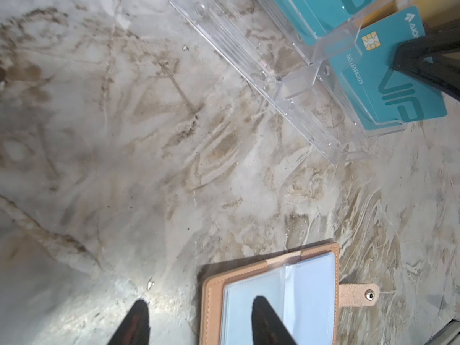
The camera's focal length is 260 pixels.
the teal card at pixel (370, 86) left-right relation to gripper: right
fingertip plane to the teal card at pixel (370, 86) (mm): 137
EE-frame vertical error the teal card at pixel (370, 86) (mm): 52 up
